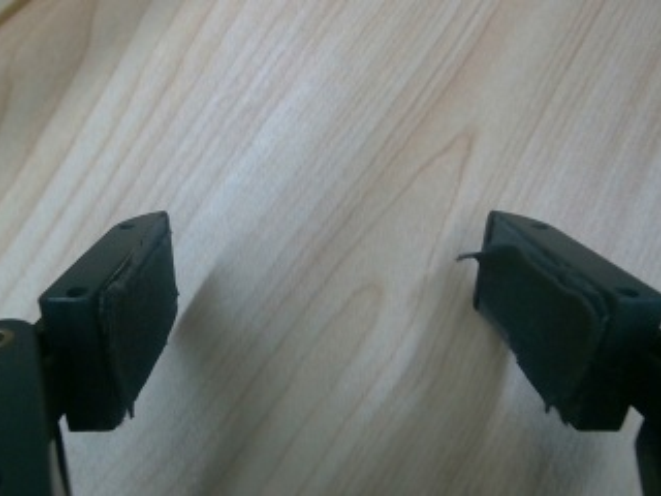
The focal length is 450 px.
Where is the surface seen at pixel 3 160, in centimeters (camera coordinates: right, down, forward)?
(-9.3, -2.5, 11.9)

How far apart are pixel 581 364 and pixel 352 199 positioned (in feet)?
0.208

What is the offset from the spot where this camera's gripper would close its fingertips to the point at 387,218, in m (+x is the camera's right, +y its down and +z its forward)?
(0.013, -0.014, 0.001)

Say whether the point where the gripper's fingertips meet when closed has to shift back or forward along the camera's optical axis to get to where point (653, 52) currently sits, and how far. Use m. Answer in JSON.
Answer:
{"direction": "forward", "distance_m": 0.018}

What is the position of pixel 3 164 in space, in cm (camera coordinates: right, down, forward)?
(-9.3, -2.4, 11.9)

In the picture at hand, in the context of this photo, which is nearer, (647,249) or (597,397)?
(597,397)

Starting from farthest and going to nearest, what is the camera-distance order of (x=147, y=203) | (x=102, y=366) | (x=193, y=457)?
(x=147, y=203) → (x=193, y=457) → (x=102, y=366)

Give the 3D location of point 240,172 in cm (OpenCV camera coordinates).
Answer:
(-2.4, -2.0, 11.8)

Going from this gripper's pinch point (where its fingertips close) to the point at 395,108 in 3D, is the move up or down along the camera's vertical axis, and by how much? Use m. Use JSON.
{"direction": "up", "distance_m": 0.045}

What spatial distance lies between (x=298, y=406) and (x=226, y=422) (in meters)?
0.016

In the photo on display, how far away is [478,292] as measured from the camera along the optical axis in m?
0.106

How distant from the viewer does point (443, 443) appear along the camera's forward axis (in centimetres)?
9.7

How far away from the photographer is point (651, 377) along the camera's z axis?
0.220 ft

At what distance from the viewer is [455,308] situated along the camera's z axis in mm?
106

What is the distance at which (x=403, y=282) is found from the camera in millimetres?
108

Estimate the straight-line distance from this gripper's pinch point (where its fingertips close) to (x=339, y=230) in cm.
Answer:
1.1

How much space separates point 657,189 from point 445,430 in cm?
8.0

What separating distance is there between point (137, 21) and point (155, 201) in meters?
0.065

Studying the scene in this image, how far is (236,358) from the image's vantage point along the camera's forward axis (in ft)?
0.335

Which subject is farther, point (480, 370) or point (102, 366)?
point (480, 370)

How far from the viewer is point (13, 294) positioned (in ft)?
0.348

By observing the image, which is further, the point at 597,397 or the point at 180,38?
the point at 180,38

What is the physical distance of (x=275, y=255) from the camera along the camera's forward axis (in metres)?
0.110

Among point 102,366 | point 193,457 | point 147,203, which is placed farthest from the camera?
point 147,203

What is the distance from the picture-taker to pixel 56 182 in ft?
0.383

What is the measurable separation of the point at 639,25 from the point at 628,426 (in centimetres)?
11.0
